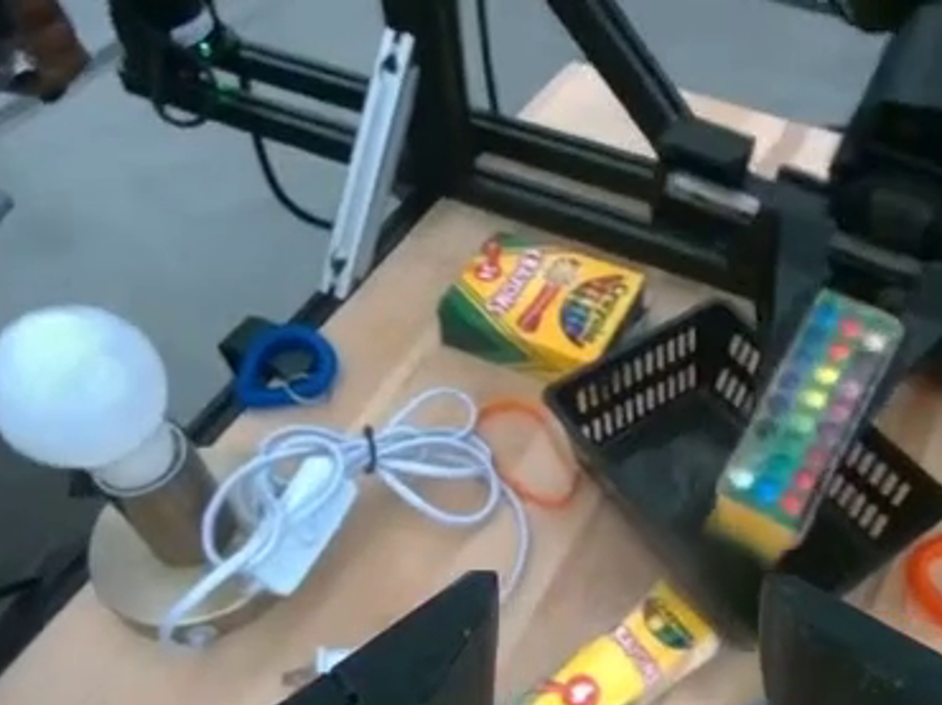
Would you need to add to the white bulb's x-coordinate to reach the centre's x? yes
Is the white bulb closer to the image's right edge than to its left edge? no
